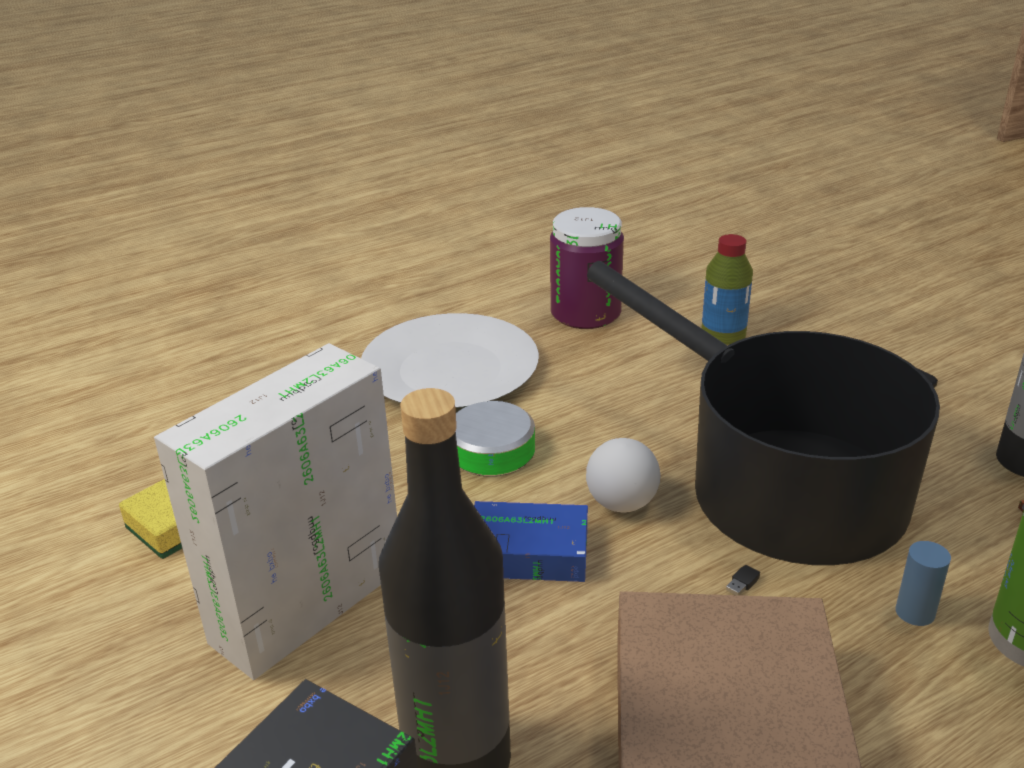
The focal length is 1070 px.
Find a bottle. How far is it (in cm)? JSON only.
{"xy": [445, 603], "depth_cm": 61.9}
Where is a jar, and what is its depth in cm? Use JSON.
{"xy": [573, 261], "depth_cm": 119.3}
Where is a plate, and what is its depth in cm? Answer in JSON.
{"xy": [453, 357], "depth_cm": 119.1}
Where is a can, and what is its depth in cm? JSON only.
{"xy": [494, 438], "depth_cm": 100.9}
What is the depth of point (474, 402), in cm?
109.0
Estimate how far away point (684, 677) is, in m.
0.73
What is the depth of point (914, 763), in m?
0.74
